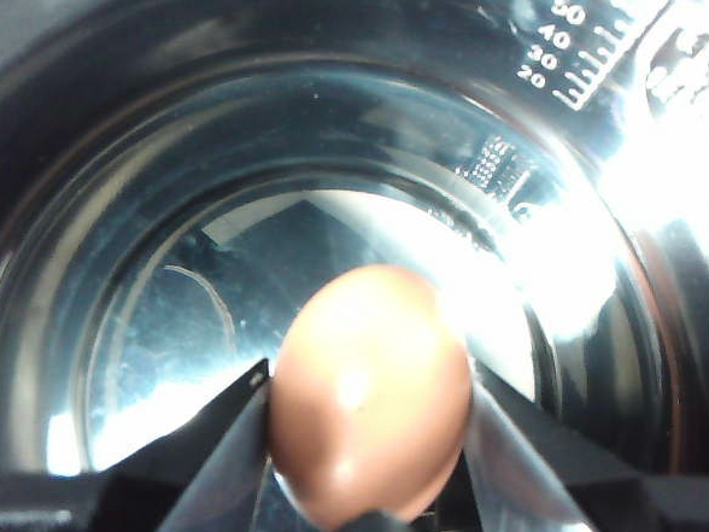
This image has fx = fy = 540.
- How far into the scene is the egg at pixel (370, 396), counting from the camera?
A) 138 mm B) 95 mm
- B)
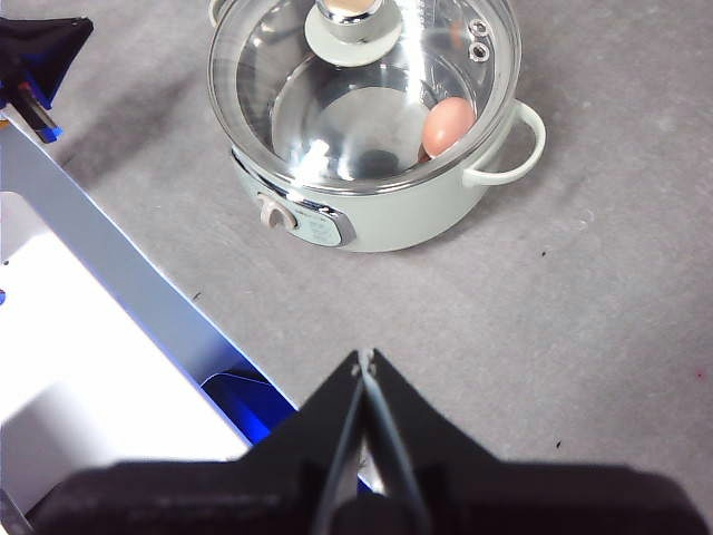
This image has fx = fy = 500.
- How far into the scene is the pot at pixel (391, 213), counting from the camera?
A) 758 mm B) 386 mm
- B)
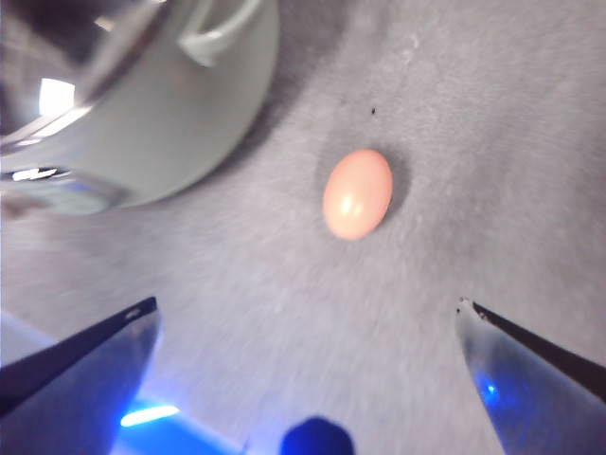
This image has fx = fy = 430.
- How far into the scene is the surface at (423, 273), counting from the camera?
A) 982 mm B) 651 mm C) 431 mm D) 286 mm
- D)
